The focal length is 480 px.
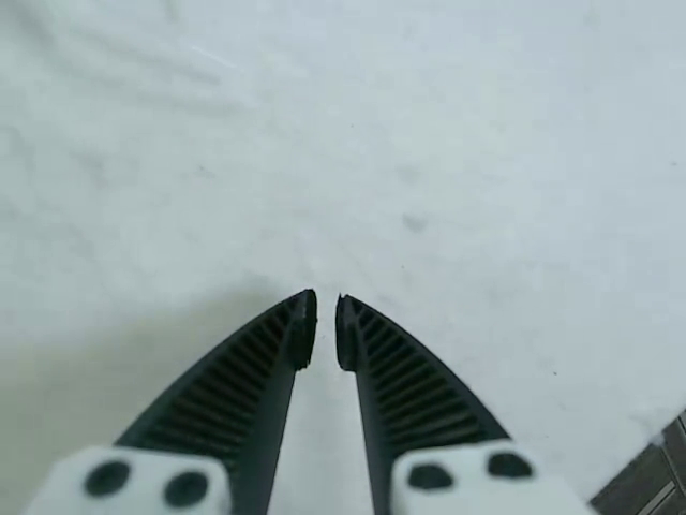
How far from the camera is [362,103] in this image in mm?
185

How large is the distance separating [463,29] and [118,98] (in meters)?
0.136

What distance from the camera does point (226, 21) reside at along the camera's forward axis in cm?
17.1

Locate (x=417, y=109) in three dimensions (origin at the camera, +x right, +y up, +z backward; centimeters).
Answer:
(2.6, 5.9, -19.2)

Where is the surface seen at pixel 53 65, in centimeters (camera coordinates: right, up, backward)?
(-9.6, 6.2, -15.5)

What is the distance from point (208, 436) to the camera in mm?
88

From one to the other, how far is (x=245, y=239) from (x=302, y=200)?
0.083 ft

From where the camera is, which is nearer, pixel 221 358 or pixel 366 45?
pixel 221 358

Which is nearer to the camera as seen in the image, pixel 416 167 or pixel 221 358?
pixel 221 358

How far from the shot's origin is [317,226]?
0.178m

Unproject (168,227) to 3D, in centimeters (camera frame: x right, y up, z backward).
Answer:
(-6.2, 1.0, -16.3)

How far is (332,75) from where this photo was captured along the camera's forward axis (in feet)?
0.597

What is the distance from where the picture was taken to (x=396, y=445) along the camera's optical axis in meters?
0.087

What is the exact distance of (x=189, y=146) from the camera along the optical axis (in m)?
0.166

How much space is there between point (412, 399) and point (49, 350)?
4.66 inches

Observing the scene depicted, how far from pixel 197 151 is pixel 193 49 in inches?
1.39

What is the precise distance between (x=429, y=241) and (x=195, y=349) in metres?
0.096

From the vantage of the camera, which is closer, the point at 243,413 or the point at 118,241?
the point at 243,413

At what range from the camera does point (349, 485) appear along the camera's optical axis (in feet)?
0.571

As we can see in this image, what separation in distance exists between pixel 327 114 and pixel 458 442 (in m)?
0.131

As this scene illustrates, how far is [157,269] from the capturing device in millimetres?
161
